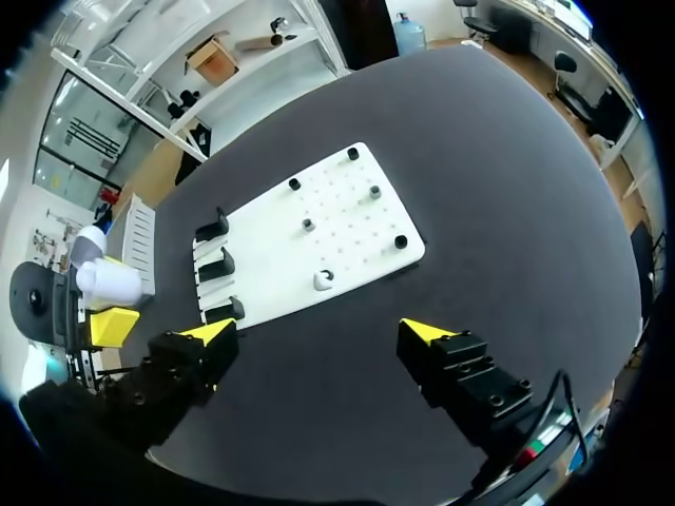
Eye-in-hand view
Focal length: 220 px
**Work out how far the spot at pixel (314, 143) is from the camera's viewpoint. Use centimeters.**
Roughly 29.0 cm from the viewpoint.

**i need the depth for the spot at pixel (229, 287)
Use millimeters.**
Depth: 269 mm.

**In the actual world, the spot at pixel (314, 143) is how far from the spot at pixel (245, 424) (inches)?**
It comes to 15.8 in.

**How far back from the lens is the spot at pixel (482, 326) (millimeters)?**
I'd say 164 mm.

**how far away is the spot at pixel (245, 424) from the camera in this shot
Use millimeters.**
I'd estimate 214 mm.

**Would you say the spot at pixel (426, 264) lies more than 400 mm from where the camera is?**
no

